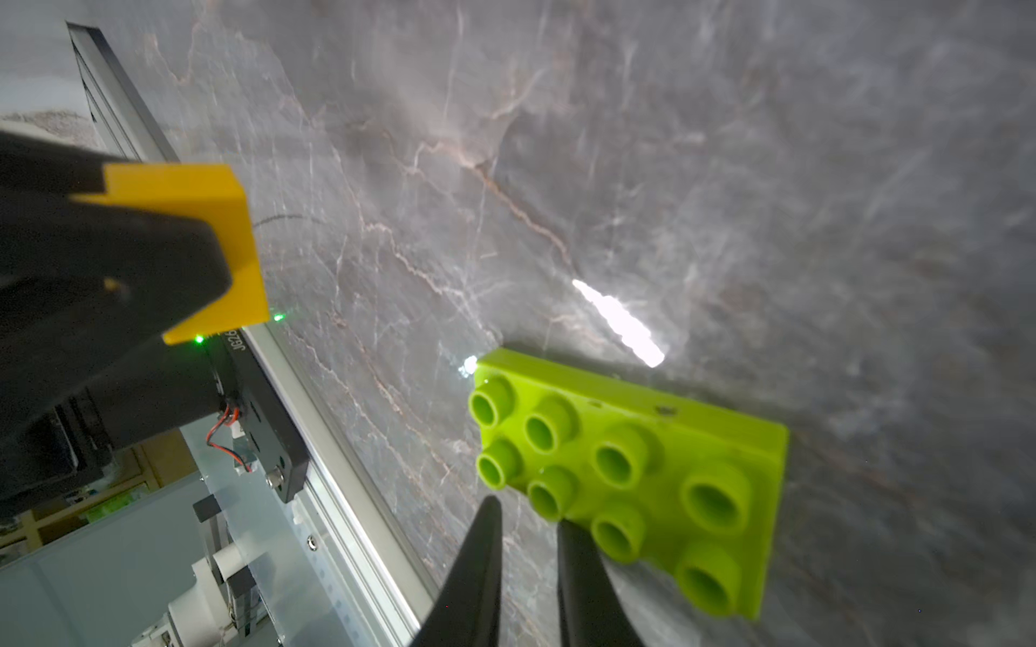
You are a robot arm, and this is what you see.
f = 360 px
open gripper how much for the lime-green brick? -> It's about 1.3 in across.
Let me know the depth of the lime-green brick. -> Around 2.5 in.
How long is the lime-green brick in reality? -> It's 2.3 in long.
